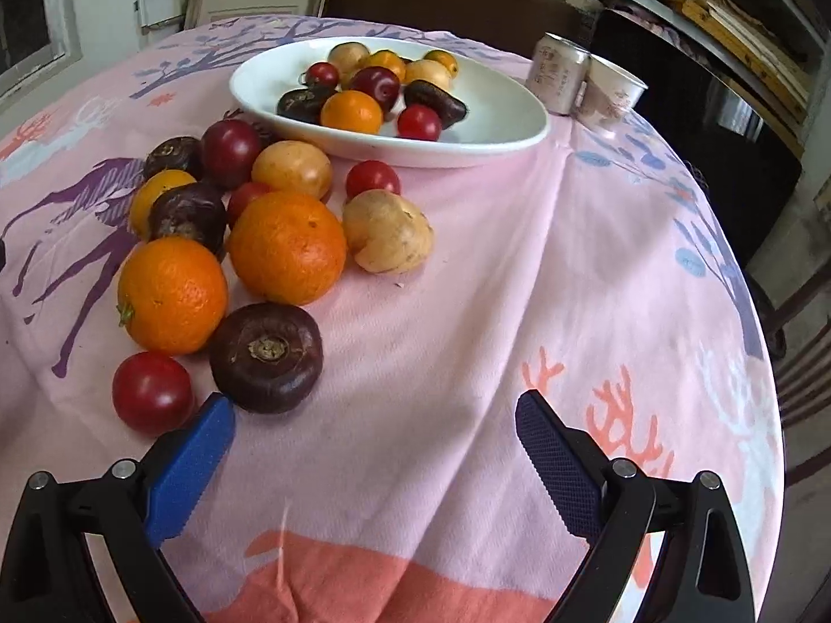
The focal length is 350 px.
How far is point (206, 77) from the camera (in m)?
0.299
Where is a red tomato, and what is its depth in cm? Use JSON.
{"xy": [152, 392], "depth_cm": 9.4}
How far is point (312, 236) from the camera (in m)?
0.124
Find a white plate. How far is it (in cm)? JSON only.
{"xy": [494, 117], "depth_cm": 26.6}
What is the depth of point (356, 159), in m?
0.193
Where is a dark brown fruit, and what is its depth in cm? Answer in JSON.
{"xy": [266, 358], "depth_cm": 11.1}
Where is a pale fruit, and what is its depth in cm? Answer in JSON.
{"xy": [387, 232], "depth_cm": 13.8}
